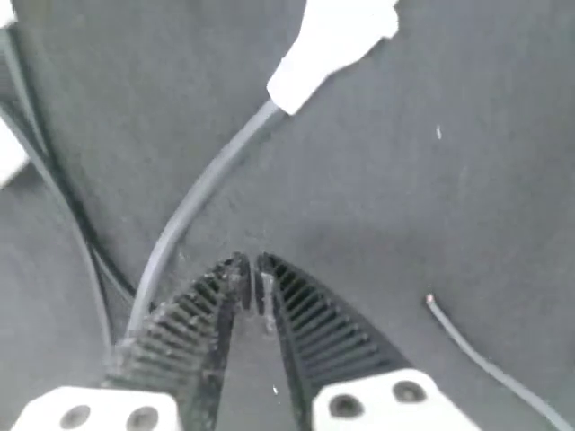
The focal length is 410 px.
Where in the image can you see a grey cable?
(193, 206)

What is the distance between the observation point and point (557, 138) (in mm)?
136

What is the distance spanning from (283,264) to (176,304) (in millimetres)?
34

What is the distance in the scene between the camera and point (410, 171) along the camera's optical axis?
14.1 cm

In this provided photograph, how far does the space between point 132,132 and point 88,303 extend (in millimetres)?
76

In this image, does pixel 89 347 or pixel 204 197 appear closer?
pixel 204 197

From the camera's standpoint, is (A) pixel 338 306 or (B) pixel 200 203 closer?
(A) pixel 338 306

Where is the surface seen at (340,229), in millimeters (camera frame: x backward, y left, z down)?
(-151, -22, 7)

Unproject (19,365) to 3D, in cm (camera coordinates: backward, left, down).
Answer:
(-18.2, 11.7, 6.9)

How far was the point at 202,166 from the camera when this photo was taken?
141mm

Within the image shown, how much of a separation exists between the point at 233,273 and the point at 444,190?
3.15 inches

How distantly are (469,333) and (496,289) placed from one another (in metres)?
0.02

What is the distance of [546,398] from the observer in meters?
0.19

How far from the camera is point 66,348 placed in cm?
17.7

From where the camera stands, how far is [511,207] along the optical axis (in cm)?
14.7

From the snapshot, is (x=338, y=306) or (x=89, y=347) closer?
(x=338, y=306)

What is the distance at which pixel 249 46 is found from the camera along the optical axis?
0.12 metres

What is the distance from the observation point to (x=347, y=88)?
12.9cm
